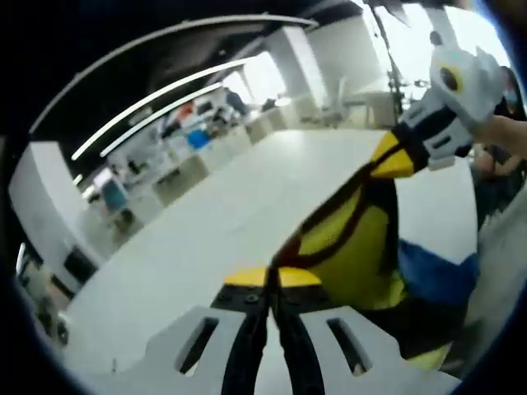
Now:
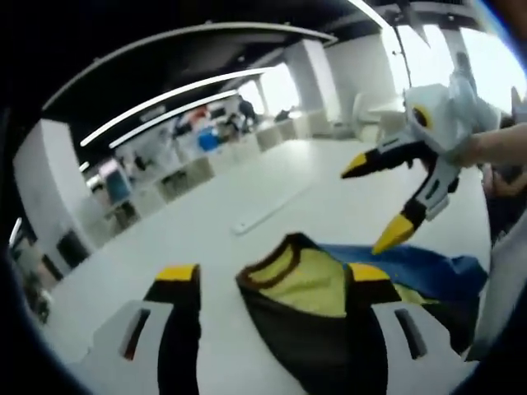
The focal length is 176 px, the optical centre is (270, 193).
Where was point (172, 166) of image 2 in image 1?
[165, 167]
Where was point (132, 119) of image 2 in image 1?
[120, 124]
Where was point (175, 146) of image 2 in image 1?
[166, 146]
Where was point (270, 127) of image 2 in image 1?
[258, 117]
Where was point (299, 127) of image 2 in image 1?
[286, 115]
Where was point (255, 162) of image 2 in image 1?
[248, 155]
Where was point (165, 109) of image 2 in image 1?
[152, 110]
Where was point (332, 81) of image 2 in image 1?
[316, 65]
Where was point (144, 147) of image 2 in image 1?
[135, 151]
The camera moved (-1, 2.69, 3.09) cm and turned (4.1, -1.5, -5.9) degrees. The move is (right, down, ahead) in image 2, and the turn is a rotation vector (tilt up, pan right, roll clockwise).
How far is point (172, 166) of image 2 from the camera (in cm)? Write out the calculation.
Match in image 1: (165, 167)
Lens distortion: too large to triangulate
Depth by eye ≈ 201.2 cm
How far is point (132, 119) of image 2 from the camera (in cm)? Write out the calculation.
Match in image 1: (120, 124)
Lens distortion: too large to triangulate
Depth by eye ≈ 403.8 cm
